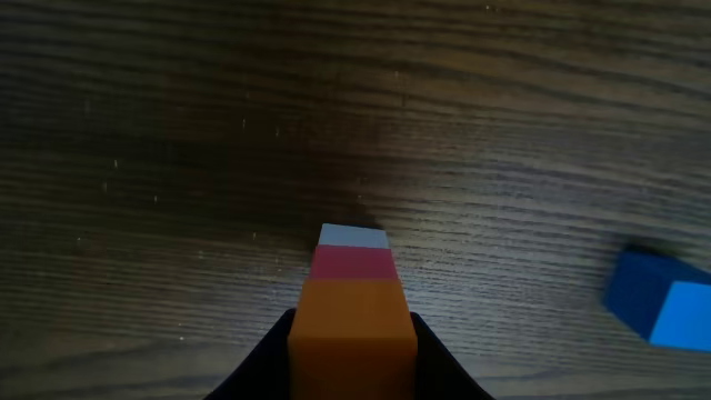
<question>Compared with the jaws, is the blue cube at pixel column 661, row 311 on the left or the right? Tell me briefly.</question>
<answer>The answer is right.</answer>
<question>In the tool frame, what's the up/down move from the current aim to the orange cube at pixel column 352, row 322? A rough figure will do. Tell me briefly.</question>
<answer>It's 18 mm up.</answer>
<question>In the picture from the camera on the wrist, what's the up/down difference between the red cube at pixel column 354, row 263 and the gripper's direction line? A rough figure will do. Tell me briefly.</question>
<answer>You need 11 mm up.</answer>
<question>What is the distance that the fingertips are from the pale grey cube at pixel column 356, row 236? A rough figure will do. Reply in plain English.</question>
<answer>Around 47 mm to the pale grey cube at pixel column 356, row 236.</answer>
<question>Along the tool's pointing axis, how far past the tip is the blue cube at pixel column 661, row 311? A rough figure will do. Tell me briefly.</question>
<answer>34 mm along the approach axis.</answer>
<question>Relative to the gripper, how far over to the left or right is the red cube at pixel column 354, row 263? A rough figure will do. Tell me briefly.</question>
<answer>Roughly 1 mm right.</answer>
